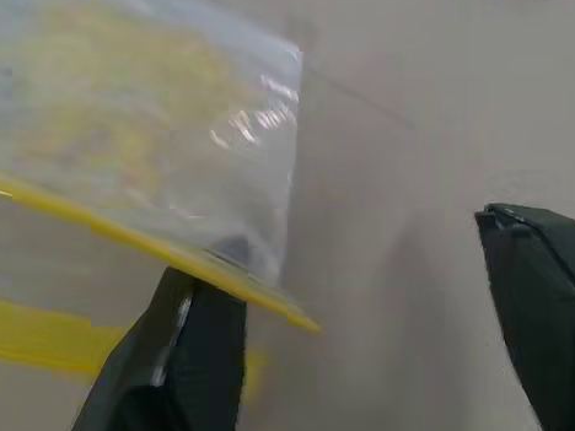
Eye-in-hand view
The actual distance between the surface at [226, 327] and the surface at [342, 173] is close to 7 centimeters.
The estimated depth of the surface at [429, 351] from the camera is 11 centimeters.
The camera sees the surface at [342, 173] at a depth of 13 centimeters.
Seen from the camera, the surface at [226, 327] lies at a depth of 8 centimeters.
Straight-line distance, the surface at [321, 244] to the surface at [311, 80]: 6 centimeters.
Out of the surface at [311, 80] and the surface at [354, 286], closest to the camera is the surface at [354, 286].
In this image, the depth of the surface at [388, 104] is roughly 16 centimeters.
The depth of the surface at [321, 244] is 12 centimeters.
